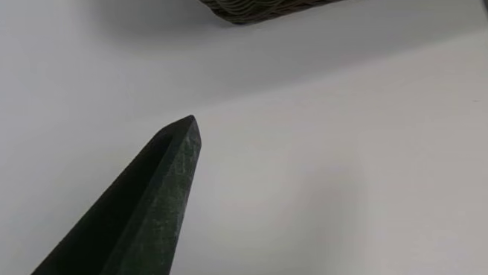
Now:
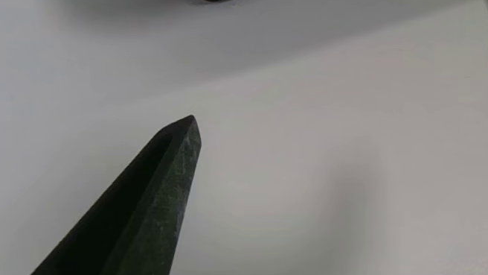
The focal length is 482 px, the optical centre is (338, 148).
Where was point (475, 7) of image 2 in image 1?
[483, 37]
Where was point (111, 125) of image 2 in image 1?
[142, 137]
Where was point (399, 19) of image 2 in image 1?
[413, 46]
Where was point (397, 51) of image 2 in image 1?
[411, 75]
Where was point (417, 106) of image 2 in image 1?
[429, 127]
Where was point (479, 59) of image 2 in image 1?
[487, 85]
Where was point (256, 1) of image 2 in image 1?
[279, 25]
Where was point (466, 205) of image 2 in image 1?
[473, 219]
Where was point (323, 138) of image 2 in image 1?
[341, 155]
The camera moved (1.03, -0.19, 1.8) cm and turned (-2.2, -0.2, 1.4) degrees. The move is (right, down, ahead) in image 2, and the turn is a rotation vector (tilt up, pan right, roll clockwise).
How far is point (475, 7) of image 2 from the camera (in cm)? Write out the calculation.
Same point in image 1: (483, 37)
Lens distortion: small
Without the rotation = (483, 37) rotated by (2.2, 0.2, -1.4) degrees = (483, 14)
Shift in x = 483 - 475 = 8 px, too small to triangulate
Depth by eye: about 26.5 cm
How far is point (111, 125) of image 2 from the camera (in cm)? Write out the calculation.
Same point in image 1: (142, 137)
Lens distortion: small
Without the rotation = (142, 137) rotated by (2.2, 0.2, -1.4) degrees = (143, 123)
Shift in x = 143 - 111 = 32 px
Pixels from centre = 143 - 338 = -195 px
Depth = (focal length * move right - pixels from centre * move ahead) / shift = (482 * 1.03 - (-195) * 1.8) / 32 = (496.46 - (-351)) / 32 = 847.46 / 32 = 26.5 cm
